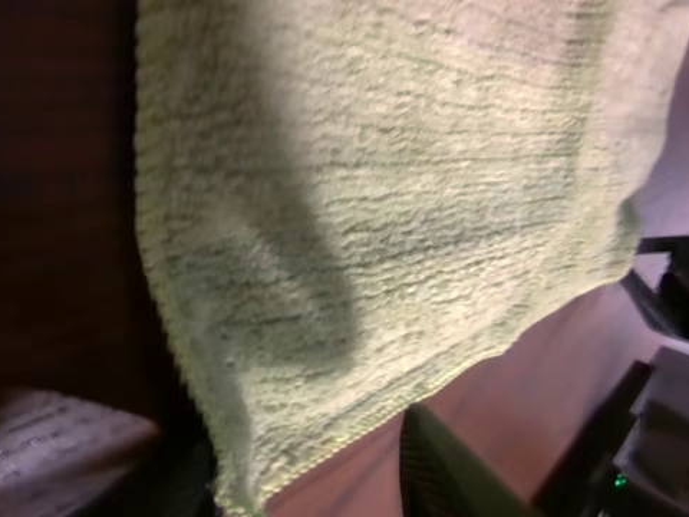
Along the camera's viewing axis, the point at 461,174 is 0.13 meters out.
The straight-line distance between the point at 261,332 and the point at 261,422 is 0.02 meters.
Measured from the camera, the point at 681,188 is 0.40 meters away.
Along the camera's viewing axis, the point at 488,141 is 0.13 meters out.
